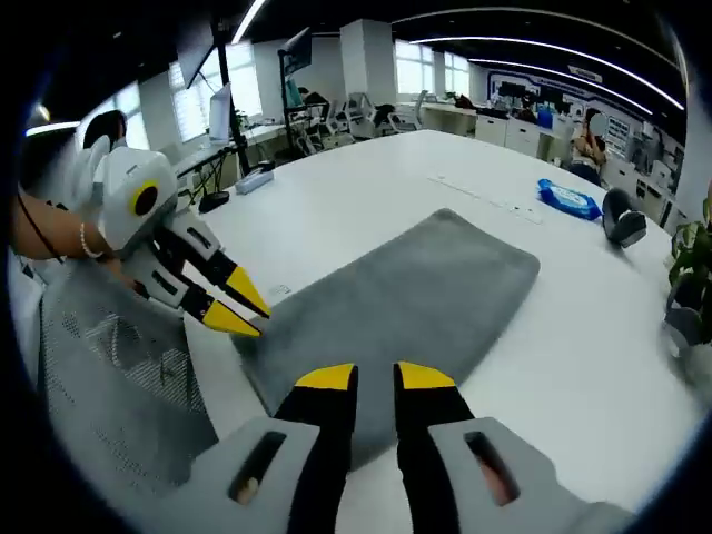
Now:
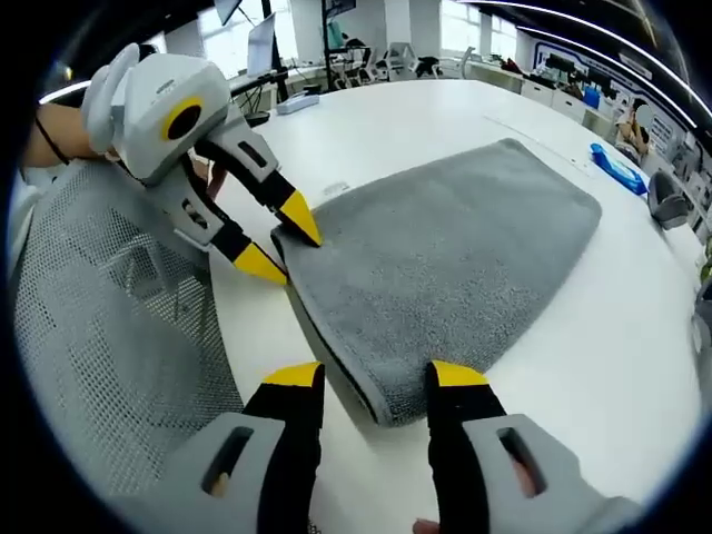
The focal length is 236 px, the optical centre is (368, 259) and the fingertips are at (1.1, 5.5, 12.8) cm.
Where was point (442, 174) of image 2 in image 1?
[373, 267]
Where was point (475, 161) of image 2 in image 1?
[407, 245]
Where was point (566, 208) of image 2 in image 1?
[499, 275]
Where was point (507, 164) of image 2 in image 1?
[439, 240]
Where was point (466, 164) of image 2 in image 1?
[398, 250]
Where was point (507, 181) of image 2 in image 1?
[438, 260]
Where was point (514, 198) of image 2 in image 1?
[445, 278]
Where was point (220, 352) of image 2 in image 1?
[206, 421]
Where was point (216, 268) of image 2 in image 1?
[191, 339]
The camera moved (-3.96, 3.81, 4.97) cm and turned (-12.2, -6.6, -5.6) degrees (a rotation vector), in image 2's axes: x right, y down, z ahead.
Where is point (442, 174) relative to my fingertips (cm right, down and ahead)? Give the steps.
Same point in image 1: (373, 267)
Lens distortion: too large to triangulate
Depth ≈ 22.7 cm
Right of the camera ≈ 7.7 cm
Down from the camera ≈ -8.9 cm
From the fingertips = (right, down, depth) - fingertips = (7.7, -8.9, 22.7) - (1.1, 5.5, 12.8) = (6.6, -14.4, 9.9) cm
Between the fingers? no
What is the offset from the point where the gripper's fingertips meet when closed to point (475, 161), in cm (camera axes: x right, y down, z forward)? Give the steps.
Same point in image 1: (407, 245)
Lens distortion: too large to triangulate
Depth ≈ 24.1 cm
Right of the camera ≈ 12.6 cm
Down from the camera ≈ -11.5 cm
From the fingertips = (right, down, depth) - fingertips = (12.6, -11.5, 24.1) - (1.1, 5.5, 12.8) = (11.5, -17.0, 11.3) cm
Between the fingers? no
